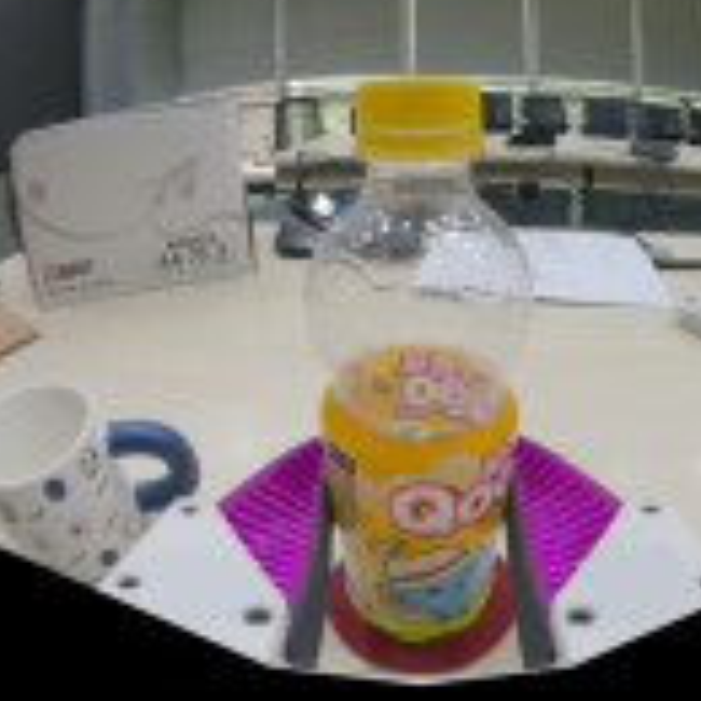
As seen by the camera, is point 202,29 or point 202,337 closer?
point 202,337

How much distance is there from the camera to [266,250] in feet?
2.257

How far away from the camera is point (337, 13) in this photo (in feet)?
13.313

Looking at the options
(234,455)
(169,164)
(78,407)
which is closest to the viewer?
(78,407)

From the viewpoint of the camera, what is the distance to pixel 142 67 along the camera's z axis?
12.248ft

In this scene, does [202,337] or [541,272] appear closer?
[202,337]

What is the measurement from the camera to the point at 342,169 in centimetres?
175.2

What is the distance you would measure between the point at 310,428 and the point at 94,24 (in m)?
4.721

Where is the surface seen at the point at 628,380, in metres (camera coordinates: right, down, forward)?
(0.216, 0.032, 0.328)

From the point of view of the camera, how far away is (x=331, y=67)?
437.3cm

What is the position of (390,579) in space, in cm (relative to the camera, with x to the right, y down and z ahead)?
(1.1, 8.2, 15.2)

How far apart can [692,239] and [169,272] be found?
2.536 feet

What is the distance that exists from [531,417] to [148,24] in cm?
512.9

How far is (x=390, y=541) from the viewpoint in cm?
14.1

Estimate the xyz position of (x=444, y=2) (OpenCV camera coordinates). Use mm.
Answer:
(891, -3602, 3881)

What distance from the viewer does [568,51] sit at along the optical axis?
13.021 ft

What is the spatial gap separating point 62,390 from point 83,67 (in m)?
4.669

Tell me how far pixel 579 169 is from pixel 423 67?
12.041 ft

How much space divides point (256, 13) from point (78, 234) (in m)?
5.039

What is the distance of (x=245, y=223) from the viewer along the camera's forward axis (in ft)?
1.854

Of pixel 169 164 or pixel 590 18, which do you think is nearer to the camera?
pixel 169 164

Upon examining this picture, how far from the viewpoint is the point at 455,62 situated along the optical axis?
4.211 m

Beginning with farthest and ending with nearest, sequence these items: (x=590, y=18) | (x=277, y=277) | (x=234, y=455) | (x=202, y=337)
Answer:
(x=590, y=18), (x=277, y=277), (x=202, y=337), (x=234, y=455)
